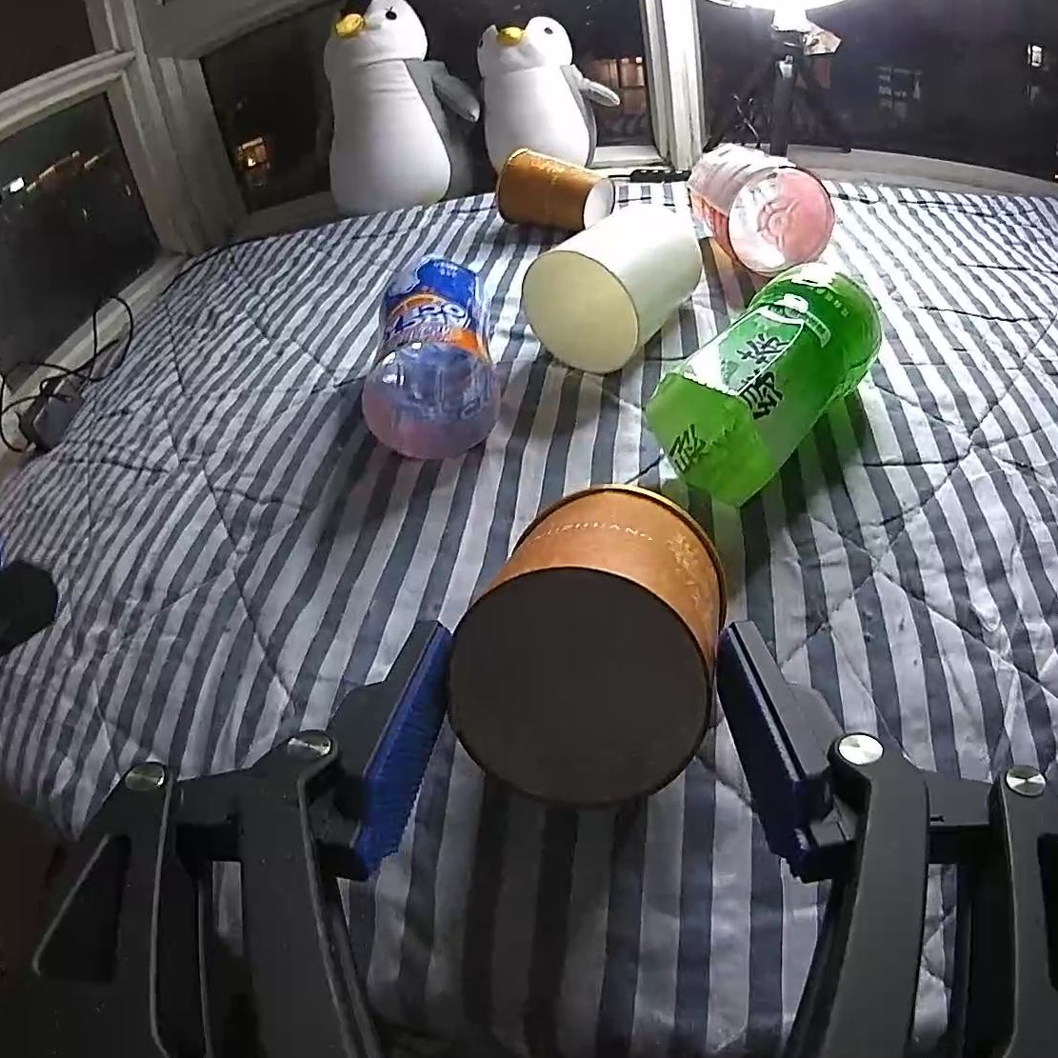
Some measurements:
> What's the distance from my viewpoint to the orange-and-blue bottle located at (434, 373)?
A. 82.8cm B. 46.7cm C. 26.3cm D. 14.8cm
C
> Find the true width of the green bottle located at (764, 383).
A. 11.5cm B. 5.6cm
B
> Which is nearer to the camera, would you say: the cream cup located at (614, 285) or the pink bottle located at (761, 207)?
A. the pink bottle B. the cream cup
B
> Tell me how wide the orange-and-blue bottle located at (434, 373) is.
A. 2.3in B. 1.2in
A
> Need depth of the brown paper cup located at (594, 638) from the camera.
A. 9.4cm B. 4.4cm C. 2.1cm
A
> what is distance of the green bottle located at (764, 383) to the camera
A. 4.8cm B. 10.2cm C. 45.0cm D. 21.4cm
D
